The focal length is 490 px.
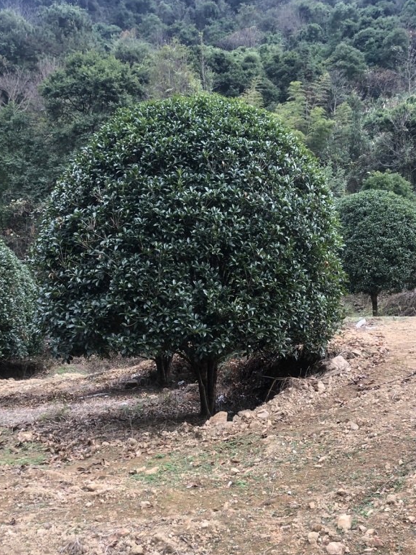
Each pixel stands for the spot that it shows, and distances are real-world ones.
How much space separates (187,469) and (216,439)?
2.17ft

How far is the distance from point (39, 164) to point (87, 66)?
530cm

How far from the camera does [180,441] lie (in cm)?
495

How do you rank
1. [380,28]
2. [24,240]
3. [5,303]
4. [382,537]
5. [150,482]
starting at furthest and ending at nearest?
[380,28] → [24,240] → [5,303] → [150,482] → [382,537]

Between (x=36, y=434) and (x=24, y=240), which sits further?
(x=24, y=240)

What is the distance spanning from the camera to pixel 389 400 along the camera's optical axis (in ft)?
14.9

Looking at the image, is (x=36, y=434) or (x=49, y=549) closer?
(x=49, y=549)

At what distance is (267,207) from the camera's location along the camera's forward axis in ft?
17.5

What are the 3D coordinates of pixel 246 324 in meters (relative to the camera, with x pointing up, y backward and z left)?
(-0.49, -5.06, -0.40)

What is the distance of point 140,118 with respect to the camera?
579cm

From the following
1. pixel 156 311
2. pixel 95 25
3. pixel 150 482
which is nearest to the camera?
pixel 150 482

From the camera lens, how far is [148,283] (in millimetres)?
4986

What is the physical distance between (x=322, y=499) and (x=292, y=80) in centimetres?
3943

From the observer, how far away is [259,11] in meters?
62.0

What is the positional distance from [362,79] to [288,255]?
3871 centimetres

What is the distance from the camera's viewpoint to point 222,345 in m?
4.97

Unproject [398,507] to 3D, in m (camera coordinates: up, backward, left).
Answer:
(-1.41, -2.86, -1.16)

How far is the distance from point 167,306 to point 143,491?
73.7 inches

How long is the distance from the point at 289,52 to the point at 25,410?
3817 centimetres

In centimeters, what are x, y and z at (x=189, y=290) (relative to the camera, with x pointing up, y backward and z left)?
(-14, -502, 19)

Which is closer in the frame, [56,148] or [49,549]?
[49,549]

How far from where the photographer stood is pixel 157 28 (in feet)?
177

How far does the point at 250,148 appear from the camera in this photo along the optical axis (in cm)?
559
